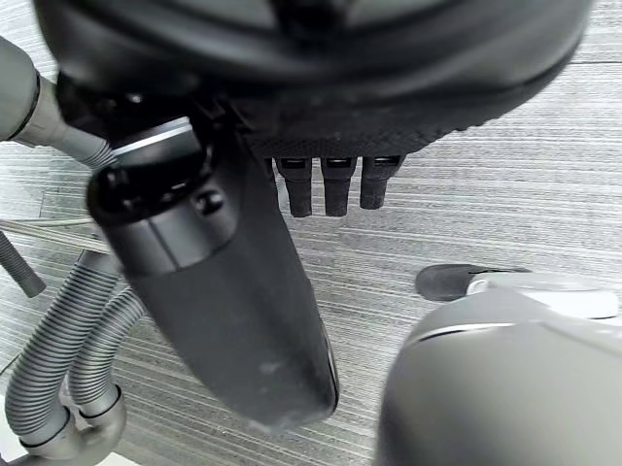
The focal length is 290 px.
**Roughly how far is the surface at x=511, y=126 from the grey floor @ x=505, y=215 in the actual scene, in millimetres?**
179 millimetres

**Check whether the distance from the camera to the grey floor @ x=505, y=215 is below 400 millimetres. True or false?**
false

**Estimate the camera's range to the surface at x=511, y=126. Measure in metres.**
0.581 metres

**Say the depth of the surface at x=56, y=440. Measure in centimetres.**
32.4 centimetres

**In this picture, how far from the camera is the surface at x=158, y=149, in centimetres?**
4.7 centimetres

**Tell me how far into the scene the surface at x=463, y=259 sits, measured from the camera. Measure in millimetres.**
578 millimetres

